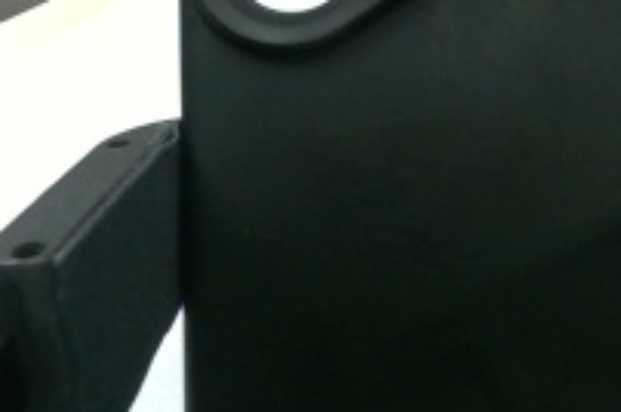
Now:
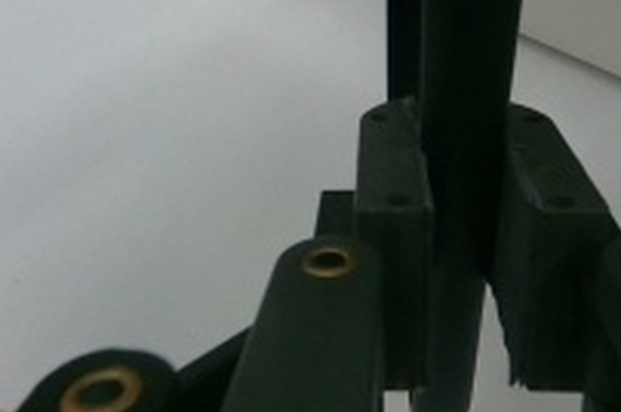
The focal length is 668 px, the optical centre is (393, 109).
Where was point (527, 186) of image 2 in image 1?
on the gripper
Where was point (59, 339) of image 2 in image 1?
hidden
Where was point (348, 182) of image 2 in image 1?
hidden
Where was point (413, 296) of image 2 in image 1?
on the gripper
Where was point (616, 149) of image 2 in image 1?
out of view
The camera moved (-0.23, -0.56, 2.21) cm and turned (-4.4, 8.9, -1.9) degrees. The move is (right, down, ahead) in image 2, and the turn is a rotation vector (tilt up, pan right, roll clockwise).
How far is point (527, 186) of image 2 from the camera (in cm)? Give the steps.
In image 1: it moves with the camera, so can't triangulate
Depth by eye ≈ 8.1 cm
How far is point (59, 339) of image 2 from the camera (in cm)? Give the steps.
In image 1: hidden, so can't triangulate
Depth by eye ≈ 19.7 cm
